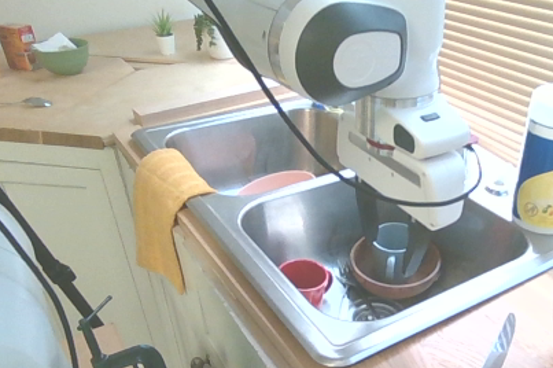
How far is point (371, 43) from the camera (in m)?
0.454
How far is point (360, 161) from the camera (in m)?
0.649
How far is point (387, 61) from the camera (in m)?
0.471
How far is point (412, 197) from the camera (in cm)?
57.8
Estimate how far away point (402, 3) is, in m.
0.473
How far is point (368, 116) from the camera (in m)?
0.553
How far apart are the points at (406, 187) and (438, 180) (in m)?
0.057
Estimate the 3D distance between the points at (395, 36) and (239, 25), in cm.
15.1
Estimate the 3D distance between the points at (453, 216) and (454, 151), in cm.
6.5
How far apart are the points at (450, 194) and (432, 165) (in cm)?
3.7
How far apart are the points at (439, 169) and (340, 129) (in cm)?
18.1
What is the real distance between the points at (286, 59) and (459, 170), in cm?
19.6
